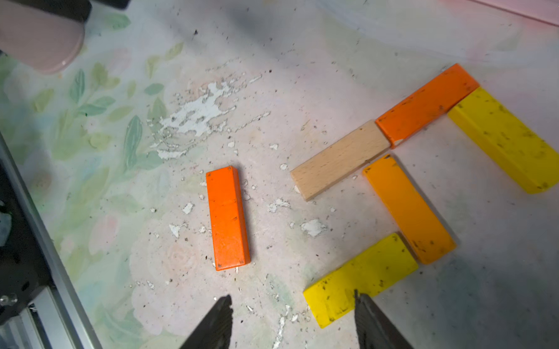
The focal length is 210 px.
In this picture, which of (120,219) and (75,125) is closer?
(120,219)

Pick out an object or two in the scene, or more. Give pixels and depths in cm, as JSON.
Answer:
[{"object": "tan bar", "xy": [339, 159], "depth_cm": 19.2}]

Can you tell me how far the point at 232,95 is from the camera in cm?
25.3

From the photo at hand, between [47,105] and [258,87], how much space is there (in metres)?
0.303

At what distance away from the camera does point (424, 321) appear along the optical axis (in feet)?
0.522

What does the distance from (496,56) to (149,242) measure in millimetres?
387

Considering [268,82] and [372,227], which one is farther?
[268,82]

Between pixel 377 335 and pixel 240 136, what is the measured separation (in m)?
0.205

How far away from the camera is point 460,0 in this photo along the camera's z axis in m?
0.222

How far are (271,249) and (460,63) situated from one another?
250 mm

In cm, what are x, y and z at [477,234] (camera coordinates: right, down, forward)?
(16.4, 4.6, 16.6)

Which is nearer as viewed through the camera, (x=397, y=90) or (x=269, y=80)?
(x=397, y=90)

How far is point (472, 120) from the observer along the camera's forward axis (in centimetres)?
17.5

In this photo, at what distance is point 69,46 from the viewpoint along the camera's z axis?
0.318 m

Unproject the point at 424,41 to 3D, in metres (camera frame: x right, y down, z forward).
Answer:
(0.150, -0.128, 0.218)

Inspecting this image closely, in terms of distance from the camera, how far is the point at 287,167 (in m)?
0.216

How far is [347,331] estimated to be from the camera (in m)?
0.169

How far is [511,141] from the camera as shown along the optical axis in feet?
0.544
